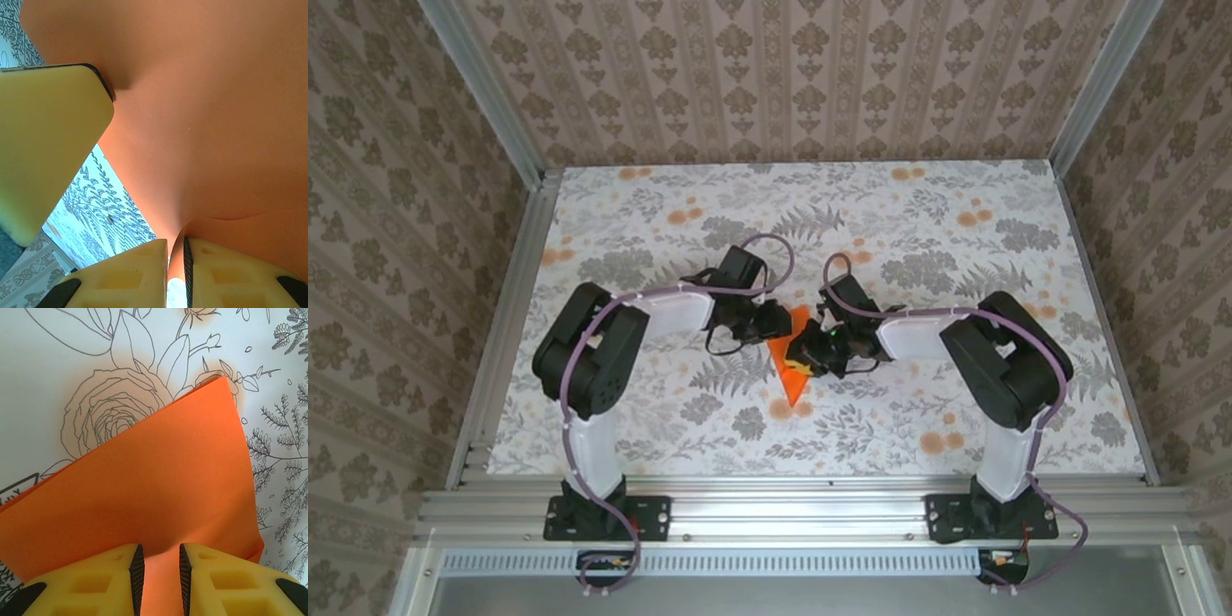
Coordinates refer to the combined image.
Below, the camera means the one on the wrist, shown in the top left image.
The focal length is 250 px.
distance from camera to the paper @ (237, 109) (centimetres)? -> 5.2cm
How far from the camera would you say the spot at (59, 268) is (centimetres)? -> 68.8cm
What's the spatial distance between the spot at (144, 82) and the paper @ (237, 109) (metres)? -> 0.029m
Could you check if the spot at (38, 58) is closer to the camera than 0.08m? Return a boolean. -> False
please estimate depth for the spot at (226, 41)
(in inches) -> 1.8in
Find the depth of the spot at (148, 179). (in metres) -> 0.097m
